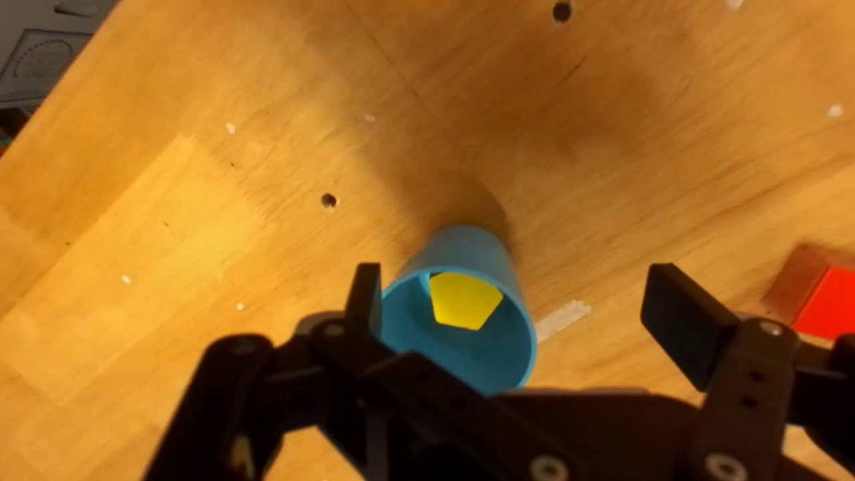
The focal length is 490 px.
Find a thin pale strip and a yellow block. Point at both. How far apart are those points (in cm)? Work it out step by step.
Thin pale strip: at (563, 318), depth ≈ 29.0 cm
Yellow block: at (465, 301), depth ≈ 26.8 cm
Difference in the image plane ≈ 6.1 cm
Depth difference = 29.0 - 26.8 = 2.2 cm
Total distance = √(difference in the image plane² + depth difference²) = √(6.1² + 2.2²) = 6.5 cm
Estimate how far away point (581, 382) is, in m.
0.305
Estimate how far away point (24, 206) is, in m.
0.321
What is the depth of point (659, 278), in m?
0.150
